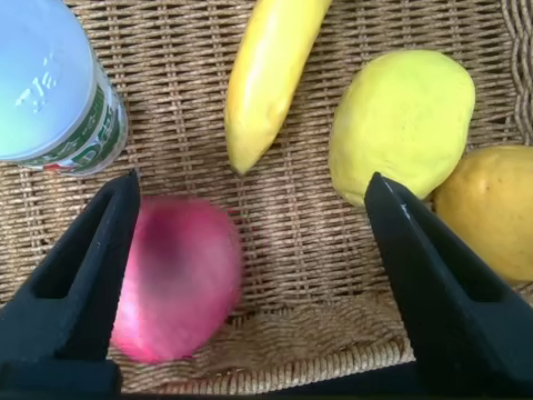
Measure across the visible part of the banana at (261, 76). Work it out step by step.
Physical size ≈ 3.3 cm
Edge pixels: (234, 66), (294, 90)
Size in the image = √((294 − 234)² + (90 − 66)²) = 65 px
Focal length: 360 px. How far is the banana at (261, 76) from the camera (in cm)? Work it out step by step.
Distance from the camera = focal length × physical size / size in the image = 360 × 3.3 / 65 = 18.3 cm
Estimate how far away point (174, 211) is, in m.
0.156
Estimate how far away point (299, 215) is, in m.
0.210
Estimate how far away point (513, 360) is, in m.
0.064
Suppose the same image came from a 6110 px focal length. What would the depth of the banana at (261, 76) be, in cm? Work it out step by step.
Distance from the camera = focal length × physical size / size in the image = 6110 × 3.3 / 65 = 310.2 cm
